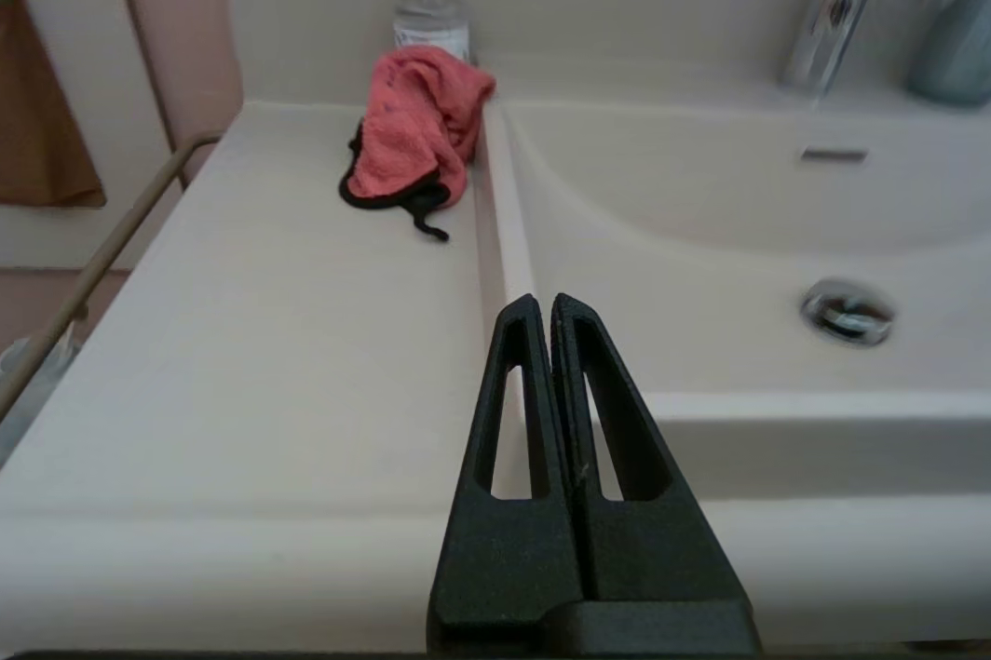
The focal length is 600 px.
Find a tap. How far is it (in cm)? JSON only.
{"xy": [832, 31], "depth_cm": 51.5}
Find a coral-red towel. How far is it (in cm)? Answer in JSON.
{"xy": [414, 141], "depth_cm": 45.4}
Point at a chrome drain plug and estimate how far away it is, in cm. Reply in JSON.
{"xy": [848, 313], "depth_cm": 48.8}
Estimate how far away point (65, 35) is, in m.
0.526
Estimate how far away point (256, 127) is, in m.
0.544
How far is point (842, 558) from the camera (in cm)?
25.6
